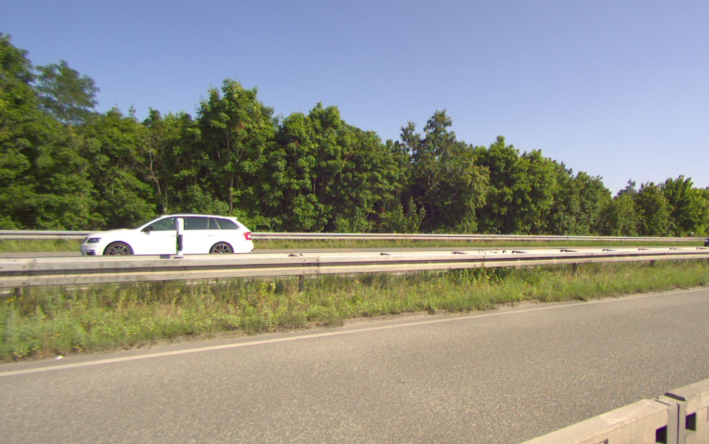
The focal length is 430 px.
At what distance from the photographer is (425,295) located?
779cm

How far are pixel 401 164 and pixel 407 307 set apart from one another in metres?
25.0

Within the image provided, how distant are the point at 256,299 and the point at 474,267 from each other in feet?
18.5

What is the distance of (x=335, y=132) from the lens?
91.8ft

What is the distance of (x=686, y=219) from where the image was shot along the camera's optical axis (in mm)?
54432

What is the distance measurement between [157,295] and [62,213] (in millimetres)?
18464

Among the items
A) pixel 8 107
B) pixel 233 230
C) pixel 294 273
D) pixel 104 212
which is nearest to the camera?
pixel 294 273

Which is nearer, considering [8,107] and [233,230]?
[233,230]

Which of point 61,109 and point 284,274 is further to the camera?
point 61,109

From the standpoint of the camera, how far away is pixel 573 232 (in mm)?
33445

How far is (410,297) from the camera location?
7787 millimetres

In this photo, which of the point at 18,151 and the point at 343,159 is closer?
the point at 18,151

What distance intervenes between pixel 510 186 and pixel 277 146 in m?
19.3

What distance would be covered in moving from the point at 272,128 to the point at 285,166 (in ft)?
12.5

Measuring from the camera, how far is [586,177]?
39256 mm

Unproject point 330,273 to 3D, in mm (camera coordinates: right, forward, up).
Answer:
(-467, 8286, -948)

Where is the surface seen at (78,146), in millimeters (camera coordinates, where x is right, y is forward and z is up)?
(-15001, 24196, 3963)

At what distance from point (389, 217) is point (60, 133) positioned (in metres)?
19.5

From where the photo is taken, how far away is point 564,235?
3350 cm

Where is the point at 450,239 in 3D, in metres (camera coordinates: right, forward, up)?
(6.13, 27.07, -1.03)

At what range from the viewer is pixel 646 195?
50190mm

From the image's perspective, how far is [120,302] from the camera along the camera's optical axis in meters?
6.42

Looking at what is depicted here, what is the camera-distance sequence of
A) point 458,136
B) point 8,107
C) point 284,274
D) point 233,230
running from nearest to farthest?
point 284,274
point 233,230
point 8,107
point 458,136
